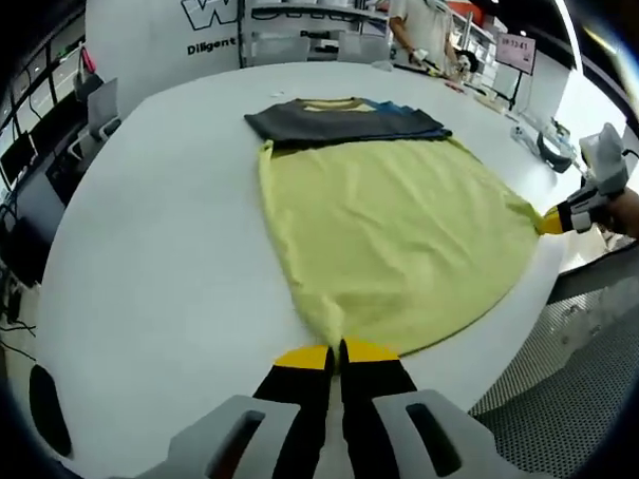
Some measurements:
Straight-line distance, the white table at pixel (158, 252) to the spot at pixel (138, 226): 6 centimeters.
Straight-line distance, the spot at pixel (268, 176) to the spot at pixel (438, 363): 22 centimeters.
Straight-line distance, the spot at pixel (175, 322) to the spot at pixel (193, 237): 7 centimeters.
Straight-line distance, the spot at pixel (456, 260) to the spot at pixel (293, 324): 15 centimeters.
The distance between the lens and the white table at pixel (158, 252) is 16 centimeters.
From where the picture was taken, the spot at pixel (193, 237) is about 17 centimeters away.
